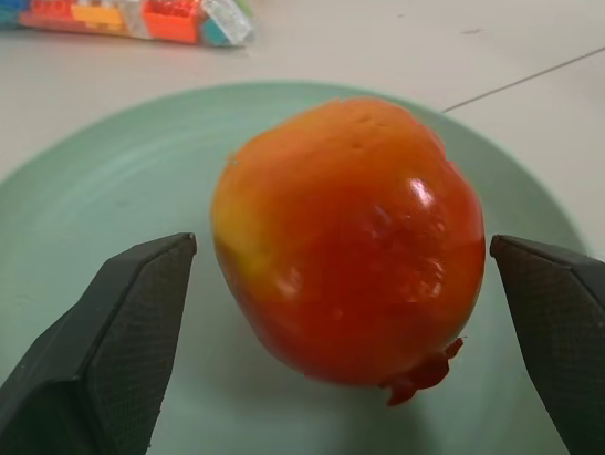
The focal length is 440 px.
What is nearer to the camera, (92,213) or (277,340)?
(277,340)

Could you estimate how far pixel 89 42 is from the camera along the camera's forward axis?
29.3cm

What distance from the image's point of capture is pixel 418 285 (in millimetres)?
85

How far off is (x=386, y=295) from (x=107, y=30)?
282mm

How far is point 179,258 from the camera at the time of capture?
0.10m

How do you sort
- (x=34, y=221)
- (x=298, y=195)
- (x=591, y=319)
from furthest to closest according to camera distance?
(x=34, y=221), (x=298, y=195), (x=591, y=319)

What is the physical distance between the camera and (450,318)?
8.8cm

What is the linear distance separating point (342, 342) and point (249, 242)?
0.03 m

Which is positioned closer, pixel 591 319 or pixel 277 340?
pixel 591 319

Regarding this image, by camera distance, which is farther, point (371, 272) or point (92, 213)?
point (92, 213)

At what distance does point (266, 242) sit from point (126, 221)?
9.6cm

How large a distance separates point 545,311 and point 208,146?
0.15m

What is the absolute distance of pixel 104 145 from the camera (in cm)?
18.6

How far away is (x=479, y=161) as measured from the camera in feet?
0.57

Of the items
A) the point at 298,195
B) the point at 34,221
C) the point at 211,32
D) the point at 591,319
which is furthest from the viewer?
the point at 211,32

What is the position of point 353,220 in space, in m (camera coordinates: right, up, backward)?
(0.010, 0.001, -0.086)

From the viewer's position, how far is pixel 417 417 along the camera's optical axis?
0.11m

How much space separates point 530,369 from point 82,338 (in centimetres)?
8.1

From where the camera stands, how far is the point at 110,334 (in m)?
0.06

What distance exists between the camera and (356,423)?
0.11 metres

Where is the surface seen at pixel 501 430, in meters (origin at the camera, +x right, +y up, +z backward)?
(0.050, -0.051, -0.110)

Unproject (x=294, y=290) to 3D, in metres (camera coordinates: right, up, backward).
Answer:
(-0.002, -0.013, -0.088)
